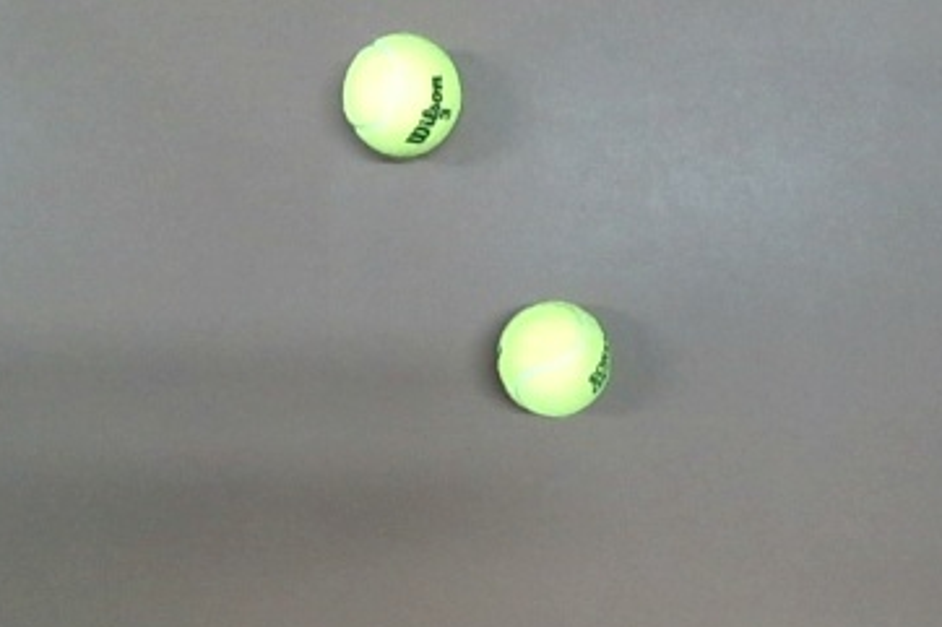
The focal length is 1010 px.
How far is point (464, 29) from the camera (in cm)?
61.4
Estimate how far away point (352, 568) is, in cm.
64.3
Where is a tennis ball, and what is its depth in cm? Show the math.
Pixel: (402, 97)
Opposite edges: (361, 52), (445, 137)
Size in pixels = √((445 − 361)² + (137 − 52)²) = 120 px
Physical size ≈ 6.5 cm
Distance from the camera = focal length × physical size ÷ size in pixels = 1010 × 6.5 ÷ 120 = 54.7 cm
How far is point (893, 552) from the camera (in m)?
0.66
